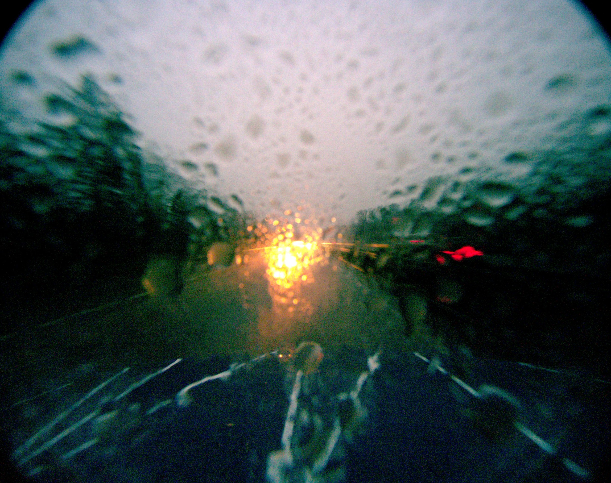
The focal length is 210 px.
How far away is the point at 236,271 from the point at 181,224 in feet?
123

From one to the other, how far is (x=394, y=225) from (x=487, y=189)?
111ft

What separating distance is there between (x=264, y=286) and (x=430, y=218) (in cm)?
6489

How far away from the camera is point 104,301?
22.8 ft

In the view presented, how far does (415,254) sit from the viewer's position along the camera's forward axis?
7798mm

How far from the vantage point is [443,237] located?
59.2 ft

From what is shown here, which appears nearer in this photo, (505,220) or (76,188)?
(76,188)

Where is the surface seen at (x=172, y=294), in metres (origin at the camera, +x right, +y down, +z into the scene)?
(-4.65, 1.75, 7.41)

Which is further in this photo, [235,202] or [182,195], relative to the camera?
[235,202]

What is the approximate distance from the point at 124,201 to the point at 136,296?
2722cm

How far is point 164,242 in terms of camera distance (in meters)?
41.2

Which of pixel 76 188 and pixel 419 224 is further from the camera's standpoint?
pixel 419 224

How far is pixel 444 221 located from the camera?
197ft

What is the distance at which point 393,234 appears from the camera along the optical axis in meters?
75.1

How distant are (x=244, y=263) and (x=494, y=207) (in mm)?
44727

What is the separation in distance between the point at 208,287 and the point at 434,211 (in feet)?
221

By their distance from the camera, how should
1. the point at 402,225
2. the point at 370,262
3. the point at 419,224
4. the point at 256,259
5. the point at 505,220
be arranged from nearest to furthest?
the point at 370,262 → the point at 256,259 → the point at 505,220 → the point at 402,225 → the point at 419,224

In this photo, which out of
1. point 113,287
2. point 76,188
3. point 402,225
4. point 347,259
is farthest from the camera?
point 402,225

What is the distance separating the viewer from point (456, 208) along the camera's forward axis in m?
45.7

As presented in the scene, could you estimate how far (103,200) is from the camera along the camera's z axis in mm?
26183

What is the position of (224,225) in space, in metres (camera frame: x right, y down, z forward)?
(-16.99, -3.83, 44.26)

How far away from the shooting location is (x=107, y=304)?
6.54 meters

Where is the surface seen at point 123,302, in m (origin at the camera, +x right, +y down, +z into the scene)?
(-5.70, 1.81, 6.67)
